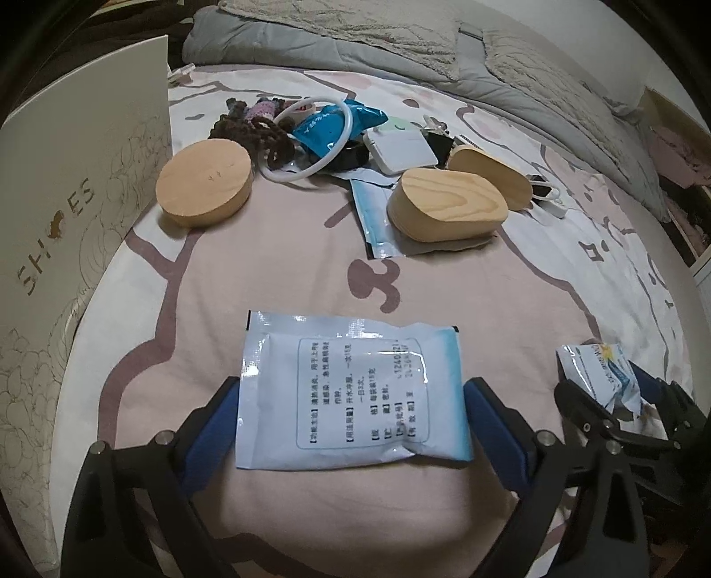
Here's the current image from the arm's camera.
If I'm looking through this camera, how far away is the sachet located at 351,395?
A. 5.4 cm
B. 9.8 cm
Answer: B. 9.8 cm
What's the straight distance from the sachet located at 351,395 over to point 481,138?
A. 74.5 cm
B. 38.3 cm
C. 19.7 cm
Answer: B. 38.3 cm
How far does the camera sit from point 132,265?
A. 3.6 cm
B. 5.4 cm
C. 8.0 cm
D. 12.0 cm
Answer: D. 12.0 cm
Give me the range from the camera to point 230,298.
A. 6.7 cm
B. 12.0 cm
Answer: B. 12.0 cm
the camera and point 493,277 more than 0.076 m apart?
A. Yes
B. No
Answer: A. Yes
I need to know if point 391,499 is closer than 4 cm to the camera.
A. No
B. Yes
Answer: A. No
